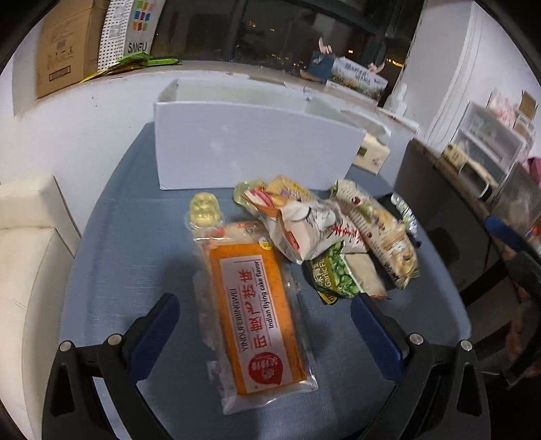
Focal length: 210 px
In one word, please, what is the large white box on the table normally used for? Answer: Storage
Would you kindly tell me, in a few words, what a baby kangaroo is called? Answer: A joey
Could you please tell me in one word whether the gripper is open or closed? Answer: Open
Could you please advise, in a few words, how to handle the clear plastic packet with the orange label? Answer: Grip it gently without crushing
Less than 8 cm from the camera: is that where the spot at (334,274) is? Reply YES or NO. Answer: NO
